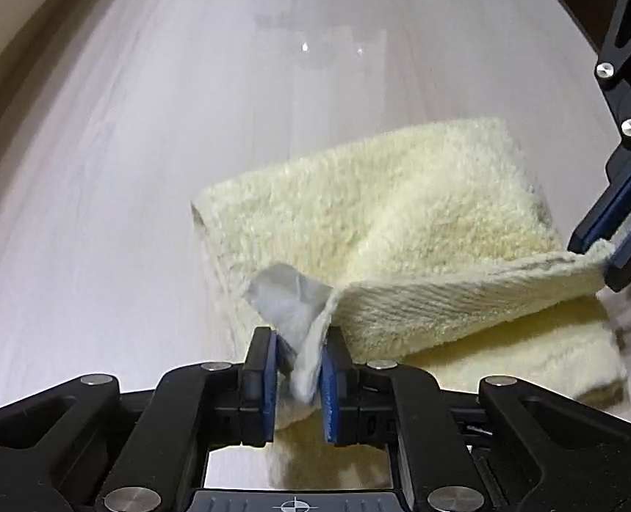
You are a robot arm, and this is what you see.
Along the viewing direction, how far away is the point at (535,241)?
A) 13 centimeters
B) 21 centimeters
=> B
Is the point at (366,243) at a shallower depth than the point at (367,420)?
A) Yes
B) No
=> B
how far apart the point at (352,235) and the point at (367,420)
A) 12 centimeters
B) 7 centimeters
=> A
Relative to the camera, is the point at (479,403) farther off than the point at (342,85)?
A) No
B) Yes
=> A
